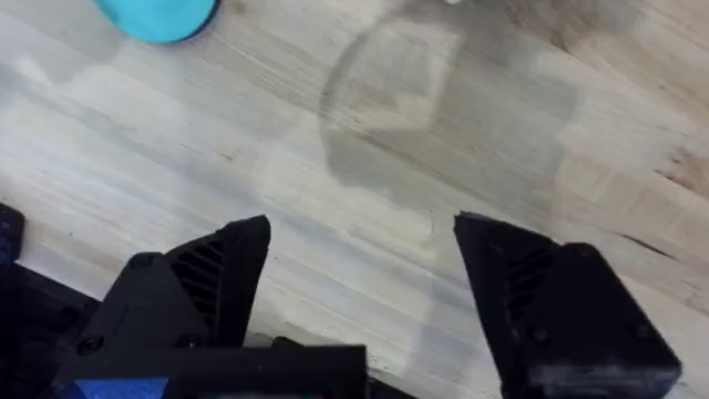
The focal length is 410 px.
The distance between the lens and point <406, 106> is thirty-four centimetres.
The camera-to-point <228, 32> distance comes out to thirty-four centimetres.
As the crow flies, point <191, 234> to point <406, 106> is twenty-five centimetres.
